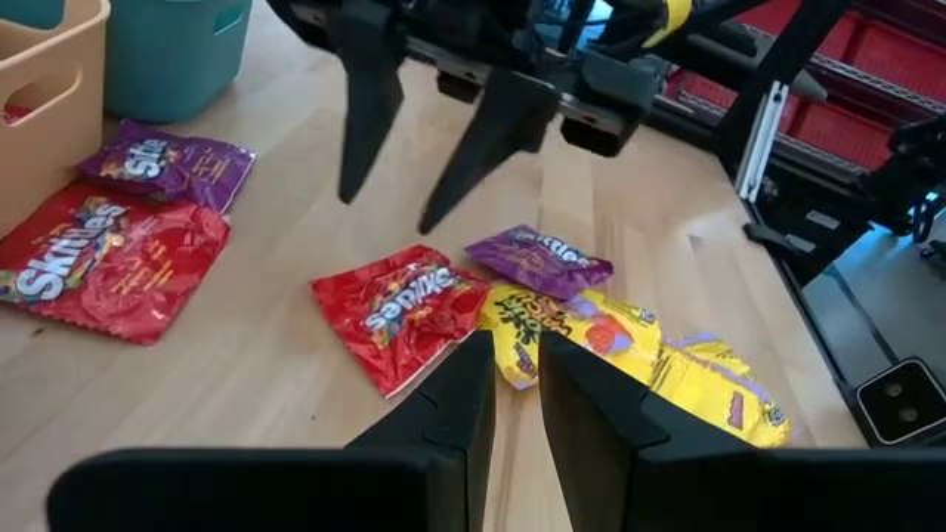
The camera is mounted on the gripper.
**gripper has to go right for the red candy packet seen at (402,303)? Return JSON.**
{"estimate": false}

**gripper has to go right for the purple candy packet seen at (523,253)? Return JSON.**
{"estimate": true}

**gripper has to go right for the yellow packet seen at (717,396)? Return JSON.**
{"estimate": true}

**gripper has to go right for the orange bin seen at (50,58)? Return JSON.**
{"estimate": false}

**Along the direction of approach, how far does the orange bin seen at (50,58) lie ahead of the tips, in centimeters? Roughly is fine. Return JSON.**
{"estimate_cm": 10}

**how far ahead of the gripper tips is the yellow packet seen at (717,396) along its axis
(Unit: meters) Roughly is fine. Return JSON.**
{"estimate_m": 0.12}

